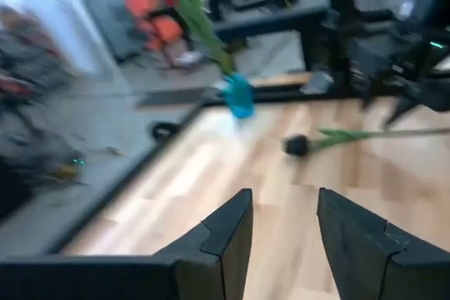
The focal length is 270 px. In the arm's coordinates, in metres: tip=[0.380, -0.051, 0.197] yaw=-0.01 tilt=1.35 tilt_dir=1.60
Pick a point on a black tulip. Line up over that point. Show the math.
Black tulip: pixel (297, 145)
Going straight down, the gripper lands: below the picture
Offset right in the picture ≈ 0.020 m
Offset up in the picture ≈ 0.315 m
Picture right, in the arm's axes = (cos(yaw), sin(yaw)) = (cos(-0.01), sin(-0.01)) = (1.000, -0.010)
Picture up, in the arm's axes = (-sin(yaw), cos(yaw)) = (0.010, 1.000)
Move = offset right × picture right + offset up × picture up = 0.020 × (1.000, -0.010) + 0.315 × (0.010, 1.000) = (0.023, 0.315) m
Goal = tip + move = (0.380, -0.051) + (0.023, 0.315) = (0.403, 0.264) m
Length of the move = √(0.023² + 0.315²) = 0.316 m
Lined up already (within 0.02 m)? 0.316 ≥ 0.02, so no
